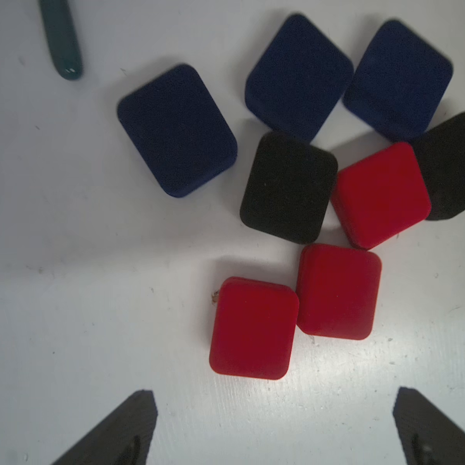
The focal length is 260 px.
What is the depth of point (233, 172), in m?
0.191
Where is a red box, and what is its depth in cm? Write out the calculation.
Pixel: (257, 305)
Edge pixels: (214, 323), (293, 335)
Size in pixels = √((293 − 214)² + (335 − 323)²) = 80 px
Real size ≈ 5.4 cm
Distance = focal length × real size / size in pixels = 260 × 5.4 / 80 = 17.6 cm
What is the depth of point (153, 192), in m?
0.184
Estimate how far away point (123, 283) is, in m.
0.185
